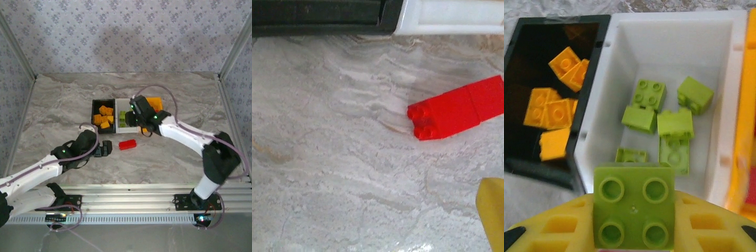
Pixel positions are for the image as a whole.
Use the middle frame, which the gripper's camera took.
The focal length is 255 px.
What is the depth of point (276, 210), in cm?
17.4
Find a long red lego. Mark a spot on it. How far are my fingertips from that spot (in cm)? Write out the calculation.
Where the fingertips would meet: at (350, 192), depth ≈ 9.3 cm
Long red lego: at (461, 108), depth ≈ 19.6 cm
Forward = object depth − fingertip depth = 19.6 − 9.3 = 10.3 cm
Right of the fingertips ≈ 8.7 cm
Down from the fingertips ≈ -2.6 cm
Distance = √(forward² + right² + down²) = √(10.3² + 8.7² + (-2.6)²) = 13.7 cm
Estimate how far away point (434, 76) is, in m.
0.23
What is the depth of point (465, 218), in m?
0.21
